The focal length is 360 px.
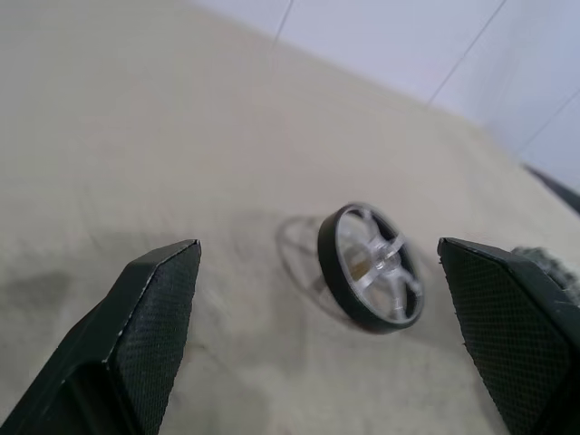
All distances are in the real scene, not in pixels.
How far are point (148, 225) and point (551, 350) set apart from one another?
180 mm

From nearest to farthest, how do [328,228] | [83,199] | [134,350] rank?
1. [134,350]
2. [83,199]
3. [328,228]

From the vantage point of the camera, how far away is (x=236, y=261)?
20.5cm

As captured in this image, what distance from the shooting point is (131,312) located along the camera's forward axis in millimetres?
64

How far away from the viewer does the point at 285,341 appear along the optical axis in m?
0.181

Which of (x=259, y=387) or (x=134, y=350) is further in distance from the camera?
(x=259, y=387)

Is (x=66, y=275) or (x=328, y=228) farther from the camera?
(x=328, y=228)

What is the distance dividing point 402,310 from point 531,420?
0.160m

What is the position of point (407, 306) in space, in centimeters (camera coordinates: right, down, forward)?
(7.5, 5.4, 22.6)

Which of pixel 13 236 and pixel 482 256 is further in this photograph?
pixel 13 236

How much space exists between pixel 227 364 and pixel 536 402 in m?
0.123

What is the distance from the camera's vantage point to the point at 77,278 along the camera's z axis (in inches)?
6.07

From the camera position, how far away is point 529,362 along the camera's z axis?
2.60 inches

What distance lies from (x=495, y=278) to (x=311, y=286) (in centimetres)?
14.7

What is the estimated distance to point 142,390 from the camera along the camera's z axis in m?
0.066

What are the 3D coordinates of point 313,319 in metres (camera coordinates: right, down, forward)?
(0.013, 0.055, 0.200)

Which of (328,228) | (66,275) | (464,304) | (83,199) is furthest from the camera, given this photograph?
(328,228)

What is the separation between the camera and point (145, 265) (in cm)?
7.6

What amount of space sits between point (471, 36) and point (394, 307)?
0.757 meters

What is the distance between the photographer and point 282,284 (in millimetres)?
209

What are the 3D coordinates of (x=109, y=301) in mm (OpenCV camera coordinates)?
(-34, 15, 67)

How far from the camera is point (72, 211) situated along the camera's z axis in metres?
0.176
